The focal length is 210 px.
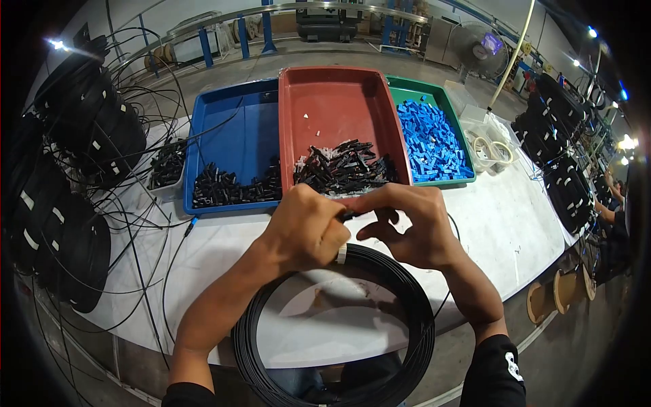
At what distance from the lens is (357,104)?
0.475 m

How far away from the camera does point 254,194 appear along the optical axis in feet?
1.356

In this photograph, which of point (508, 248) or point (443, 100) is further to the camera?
point (443, 100)

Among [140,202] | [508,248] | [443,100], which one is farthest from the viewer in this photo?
[443,100]

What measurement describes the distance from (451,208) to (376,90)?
1.143 ft

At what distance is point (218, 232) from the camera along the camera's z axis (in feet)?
1.257

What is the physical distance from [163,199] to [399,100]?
0.680m

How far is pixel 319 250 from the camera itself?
0.623 ft

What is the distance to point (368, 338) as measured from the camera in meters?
0.286

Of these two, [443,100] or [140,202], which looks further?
[443,100]

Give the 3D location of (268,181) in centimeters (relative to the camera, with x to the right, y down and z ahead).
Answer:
(-11.5, -5.1, 42.5)

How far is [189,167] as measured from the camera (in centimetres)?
39.0

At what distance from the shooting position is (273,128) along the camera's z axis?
449 millimetres

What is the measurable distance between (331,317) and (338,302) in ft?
0.090

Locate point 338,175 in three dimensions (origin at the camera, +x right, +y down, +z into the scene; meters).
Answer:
(0.032, -0.063, 0.434)

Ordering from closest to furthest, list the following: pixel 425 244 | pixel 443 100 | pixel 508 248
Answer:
pixel 425 244, pixel 508 248, pixel 443 100

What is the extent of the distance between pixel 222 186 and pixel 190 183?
8.0 cm

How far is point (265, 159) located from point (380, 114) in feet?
0.986

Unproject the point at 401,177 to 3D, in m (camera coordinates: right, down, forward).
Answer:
(0.166, -0.060, 0.421)

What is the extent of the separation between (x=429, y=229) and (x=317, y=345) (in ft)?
0.819

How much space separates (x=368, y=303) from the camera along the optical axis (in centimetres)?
32.3

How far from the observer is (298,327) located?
294 mm

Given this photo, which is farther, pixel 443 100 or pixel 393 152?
pixel 443 100
